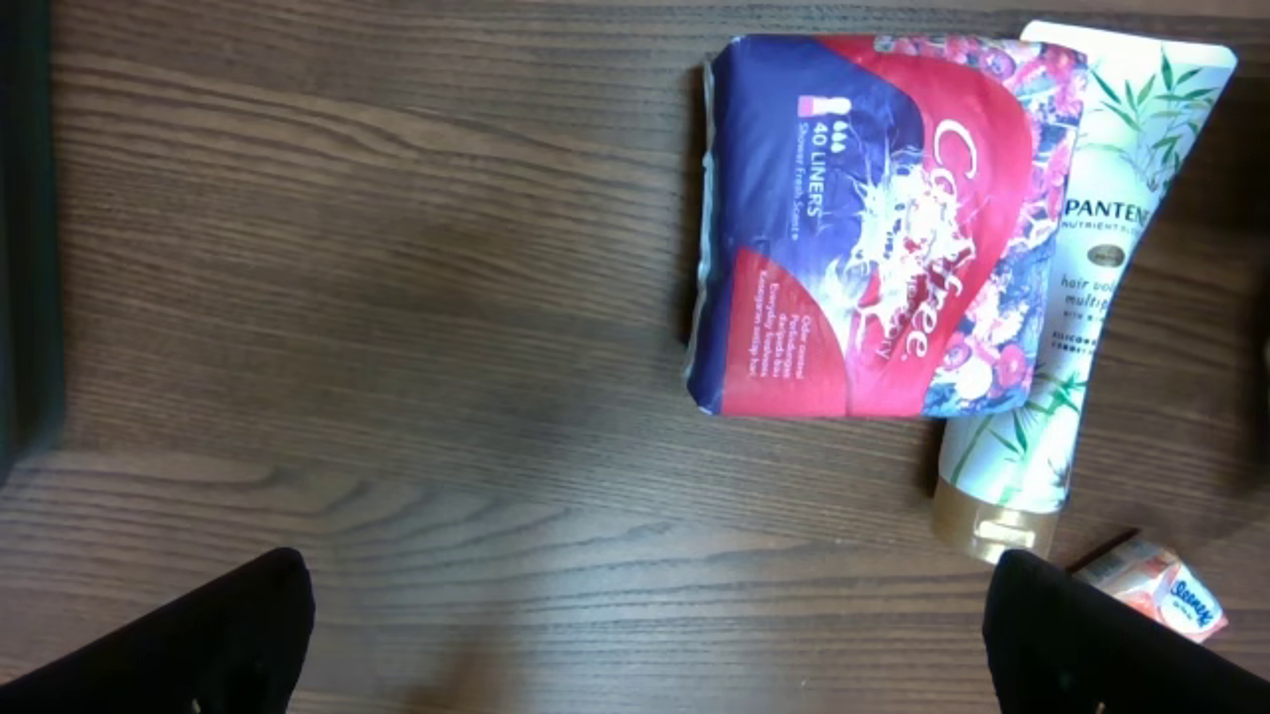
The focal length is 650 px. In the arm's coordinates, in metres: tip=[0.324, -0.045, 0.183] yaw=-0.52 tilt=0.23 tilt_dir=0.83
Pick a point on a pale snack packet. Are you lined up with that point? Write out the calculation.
Pale snack packet: pixel (1140, 574)
Where the gripper would land: (612, 333)
Offset right in the image ≈ 0.250 m
Offset up in the image ≈ -0.110 m
Image right, in the arm's axes = (cos(yaw), sin(yaw)) = (cos(-0.52), sin(-0.52)) = (0.868, -0.497)
Image up, in the arm's axes = (-sin(yaw), cos(yaw)) = (0.497, 0.868)
Move = offset right · image right + offset up · image up = 0.250 · (0.868, -0.497) + (-0.110) · (0.497, 0.868) = (0.162, -0.220) m
Target = tip + move = (0.324, -0.045) + (0.162, -0.220) = (0.486, -0.265) m
Length of the move = √(0.162² + (-0.220)²) = 0.273 m
Lined up (within 0.02 m)? 0.273 ≥ 0.02, so no
